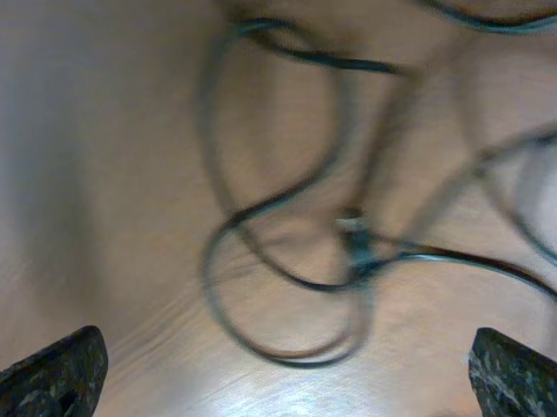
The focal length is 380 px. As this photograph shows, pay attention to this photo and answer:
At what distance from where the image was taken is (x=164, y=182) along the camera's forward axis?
12.40 inches

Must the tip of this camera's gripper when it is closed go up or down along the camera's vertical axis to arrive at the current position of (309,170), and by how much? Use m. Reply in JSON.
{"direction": "up", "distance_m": 0.061}

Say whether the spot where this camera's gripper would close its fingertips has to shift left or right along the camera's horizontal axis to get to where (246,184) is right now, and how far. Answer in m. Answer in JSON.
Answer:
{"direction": "left", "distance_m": 0.027}

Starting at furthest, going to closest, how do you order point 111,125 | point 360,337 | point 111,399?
point 111,399, point 111,125, point 360,337

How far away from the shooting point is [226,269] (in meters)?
0.320

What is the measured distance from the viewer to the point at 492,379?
0.084m

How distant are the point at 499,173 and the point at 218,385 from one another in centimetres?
31.0

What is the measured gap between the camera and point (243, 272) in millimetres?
315

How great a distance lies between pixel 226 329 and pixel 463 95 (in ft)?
0.873

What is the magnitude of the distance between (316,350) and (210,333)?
10.1 centimetres

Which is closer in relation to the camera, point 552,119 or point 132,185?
point 552,119

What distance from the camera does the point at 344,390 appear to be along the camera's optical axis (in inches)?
12.47

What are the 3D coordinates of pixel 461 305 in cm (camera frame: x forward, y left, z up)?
(25.8, -12.8, -6.8)

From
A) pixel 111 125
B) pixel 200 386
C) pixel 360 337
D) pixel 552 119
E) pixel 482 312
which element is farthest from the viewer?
pixel 200 386

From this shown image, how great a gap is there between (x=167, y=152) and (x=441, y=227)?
21.4 cm

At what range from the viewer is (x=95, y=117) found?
0.320 metres

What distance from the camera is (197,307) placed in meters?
0.345

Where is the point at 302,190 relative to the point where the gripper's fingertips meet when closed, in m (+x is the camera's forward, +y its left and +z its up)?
(0.179, -0.015, 0.048)

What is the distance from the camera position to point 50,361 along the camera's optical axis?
0.075 meters

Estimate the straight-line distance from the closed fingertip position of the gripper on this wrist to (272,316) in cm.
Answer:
23.1

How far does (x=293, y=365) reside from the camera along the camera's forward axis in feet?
1.074

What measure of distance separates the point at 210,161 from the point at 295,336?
0.161 m

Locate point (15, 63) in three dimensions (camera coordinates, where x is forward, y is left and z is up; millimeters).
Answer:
(331, 228, 127)

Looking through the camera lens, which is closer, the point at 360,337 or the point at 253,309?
the point at 360,337

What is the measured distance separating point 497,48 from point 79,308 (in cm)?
43.8

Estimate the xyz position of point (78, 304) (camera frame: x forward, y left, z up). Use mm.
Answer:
(405, 212, -102)

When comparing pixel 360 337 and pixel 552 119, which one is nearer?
pixel 552 119
